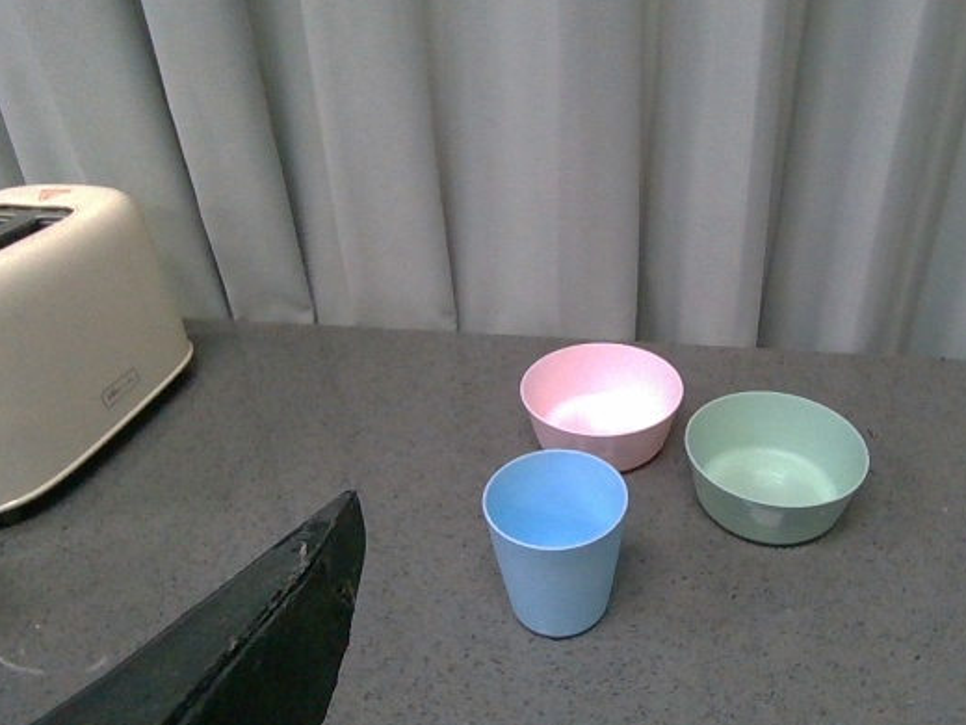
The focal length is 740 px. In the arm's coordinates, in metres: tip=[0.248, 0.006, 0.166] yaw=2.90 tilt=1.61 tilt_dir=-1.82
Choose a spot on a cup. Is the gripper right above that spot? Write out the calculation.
Cup: pixel (556, 504)
Going straight down, the gripper lands: below the picture
Error right in the picture ≈ -0.036 m
Error up in the picture ≈ 0.264 m
Picture right, in the arm's axes = (cos(yaw), sin(yaw)) = (cos(2.90), sin(2.90)) = (-0.971, 0.239)
Picture up, in the arm's axes = (-sin(yaw), cos(yaw)) = (-0.239, -0.971)
Move = error right × picture right + error up × picture up = -0.036 × (-0.971, 0.239) + 0.264 × (-0.239, -0.971) = (-0.028, -0.265) m
New position = tip + move = (0.248, 0.006) + (-0.028, -0.265) = (0.220, -0.259) m
Length of the move = √((-0.028)² + (-0.265)²) = 0.266 m
Lined up (within 0.02 m)? 0.266 ≥ 0.02, so no
